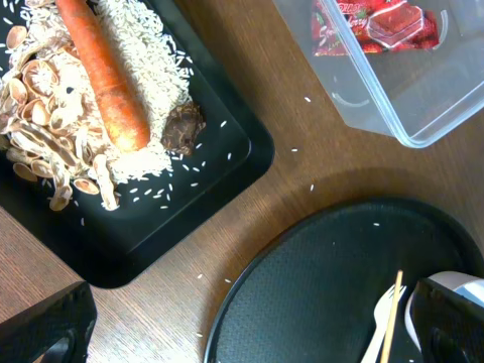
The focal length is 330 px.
Q: how far are the fingertips from the shallow black tray at (x=225, y=141)? Reply in plain English. Answer: Something like 21.7 cm.
Would the jaws have to travel up or down in the wrist-cam image to be aimed directly at the carrot at (x=110, y=86)? Reply in plain English. Answer: In the picture, up.
how far forward along the approach axis is the carrot at (x=110, y=86) relative to the finger tips
Reply in plain English. Answer: 17.2 cm or so.
Side offset from my fingertips to the carrot at (x=110, y=86)? Reply in plain English. Answer: My estimate is 10.6 cm to the left.
